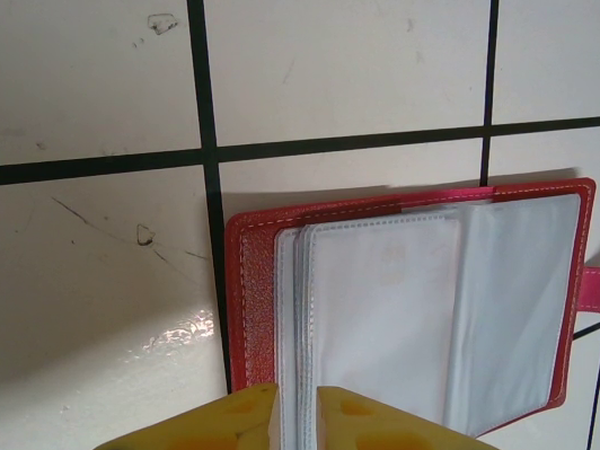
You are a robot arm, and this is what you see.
- At what distance from the camera does pixel (97, 69) appear? Answer in cm.
- 9.6 cm
- How far is it from pixel (566, 187) over to pixel (495, 328)? Answer in cm.
- 6.2 cm
- Now determine: pixel (202, 153) or pixel (310, 440), which is farther from the camera?
- pixel (310, 440)
- How far off is pixel (495, 328) from whoever took this picture? Answer in cm.
- 16.8 cm
- Say the depth of pixel (566, 187). Answer in cm.
- 17.4 cm
- Pixel (56, 184) — depth? Answer in cm.
- 9.6 cm
- how far apart pixel (97, 69) and pixel (202, 153)
Answer in cm.
- 2.9 cm
- Work out how far pixel (41, 247) is from pixel (56, 184). Answer in cm.
- 1.4 cm
